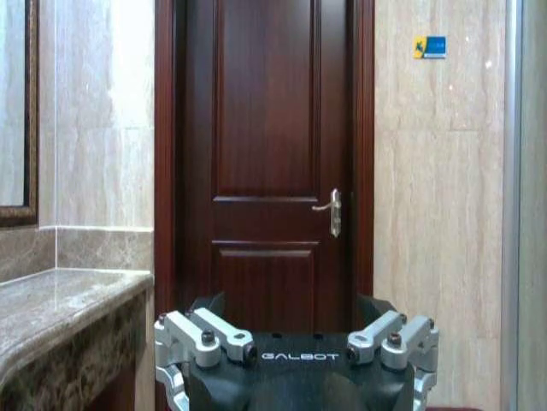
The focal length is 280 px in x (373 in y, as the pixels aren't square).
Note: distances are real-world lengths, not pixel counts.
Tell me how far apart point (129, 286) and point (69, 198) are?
1.424 feet

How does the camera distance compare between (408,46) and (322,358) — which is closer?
(322,358)

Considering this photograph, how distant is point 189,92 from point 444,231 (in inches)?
43.90

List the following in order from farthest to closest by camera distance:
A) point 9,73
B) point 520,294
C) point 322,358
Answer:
point 520,294
point 9,73
point 322,358

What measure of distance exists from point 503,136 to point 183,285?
1352 millimetres

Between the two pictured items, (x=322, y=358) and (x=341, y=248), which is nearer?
(x=322, y=358)

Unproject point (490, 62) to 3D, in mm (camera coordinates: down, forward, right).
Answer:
(-431, 1088, 836)

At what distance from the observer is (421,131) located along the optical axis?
1078 mm

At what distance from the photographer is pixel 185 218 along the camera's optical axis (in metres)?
1.152

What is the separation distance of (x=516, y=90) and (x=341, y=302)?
0.907m

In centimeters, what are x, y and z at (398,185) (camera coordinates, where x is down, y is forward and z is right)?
(-6.6, 107.2, 46.7)

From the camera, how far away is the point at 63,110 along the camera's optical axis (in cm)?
105.8

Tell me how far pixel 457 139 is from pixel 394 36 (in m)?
0.394

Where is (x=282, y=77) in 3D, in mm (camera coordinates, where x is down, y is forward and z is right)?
(-416, 1175, 17)

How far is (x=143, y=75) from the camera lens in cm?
106.8

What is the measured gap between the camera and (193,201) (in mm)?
1154

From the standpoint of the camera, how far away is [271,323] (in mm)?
1156

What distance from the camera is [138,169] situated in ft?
3.474

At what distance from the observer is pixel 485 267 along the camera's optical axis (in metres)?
1.074

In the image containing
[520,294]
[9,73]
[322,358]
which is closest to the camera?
[322,358]

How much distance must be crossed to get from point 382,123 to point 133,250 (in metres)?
1.020

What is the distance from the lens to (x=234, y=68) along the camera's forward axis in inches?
46.19
